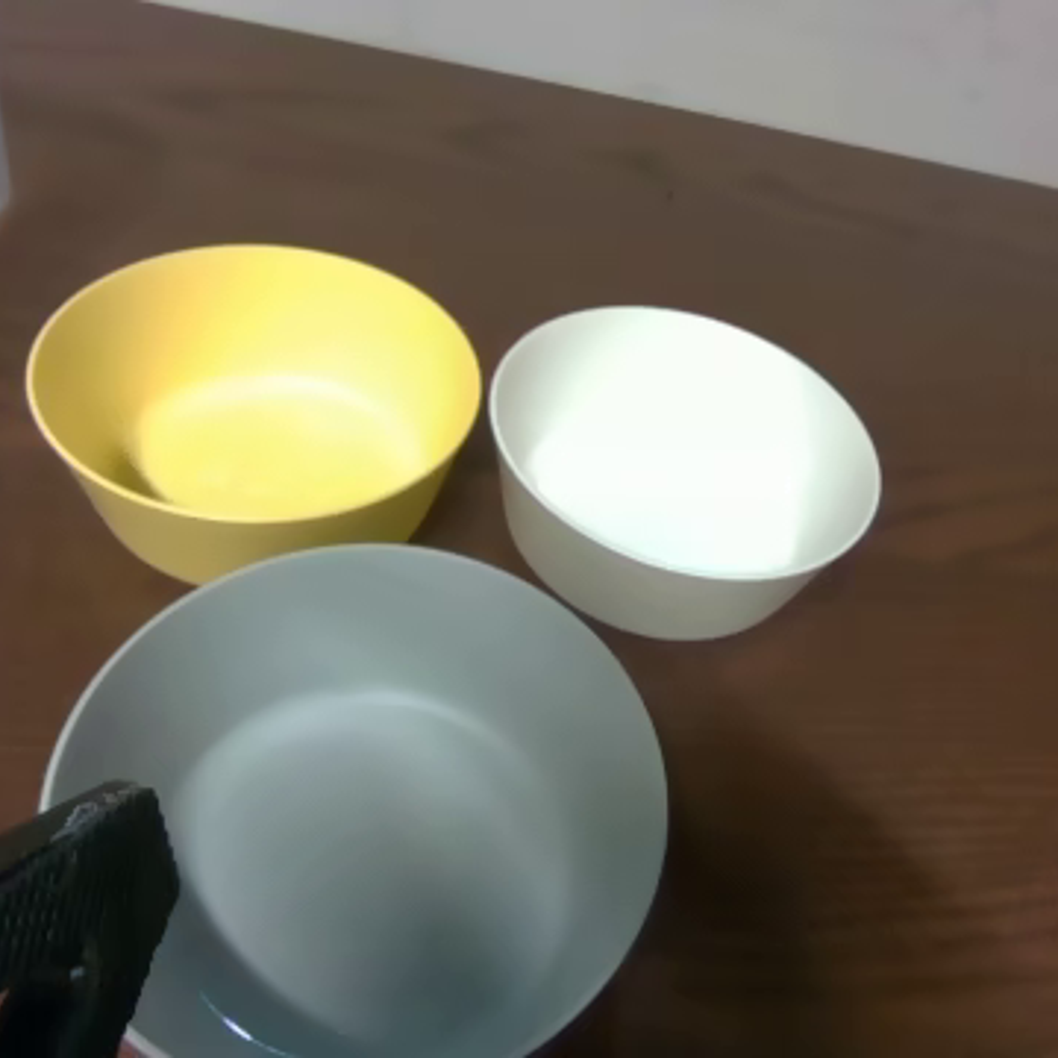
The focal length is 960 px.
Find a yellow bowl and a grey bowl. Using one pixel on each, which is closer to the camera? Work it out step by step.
Yellow bowl: at (251, 371), depth ≈ 31.7 cm
Grey bowl: at (368, 709), depth ≈ 24.8 cm
Depths: 24.8 < 31.7
Closer: grey bowl
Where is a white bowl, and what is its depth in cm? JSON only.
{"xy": [689, 451], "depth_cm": 33.9}
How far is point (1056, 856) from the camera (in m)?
0.261
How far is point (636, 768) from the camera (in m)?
0.215
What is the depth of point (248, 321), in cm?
30.8
